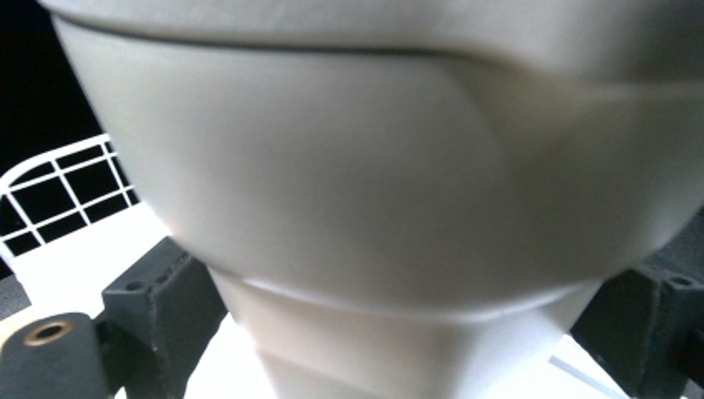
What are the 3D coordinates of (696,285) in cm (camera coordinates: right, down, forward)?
(6.2, 1.6, 6.5)

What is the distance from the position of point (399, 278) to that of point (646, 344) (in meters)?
0.05

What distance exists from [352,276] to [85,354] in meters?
0.04

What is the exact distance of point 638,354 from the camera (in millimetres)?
69

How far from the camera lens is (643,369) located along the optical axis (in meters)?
0.07

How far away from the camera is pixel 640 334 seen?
2.69 inches

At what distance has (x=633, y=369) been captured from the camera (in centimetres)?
7.0

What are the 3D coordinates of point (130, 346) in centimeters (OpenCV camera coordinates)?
(-4.2, 2.8, 6.7)

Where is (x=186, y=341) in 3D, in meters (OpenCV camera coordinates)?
(-0.034, 0.029, 0.074)

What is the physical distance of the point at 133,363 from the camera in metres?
0.07

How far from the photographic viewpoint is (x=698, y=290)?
0.06 m

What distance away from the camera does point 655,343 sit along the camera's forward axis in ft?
0.22

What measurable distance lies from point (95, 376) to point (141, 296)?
0.01 m

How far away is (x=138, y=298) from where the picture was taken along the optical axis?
0.211 feet

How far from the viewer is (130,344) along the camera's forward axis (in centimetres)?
6.7
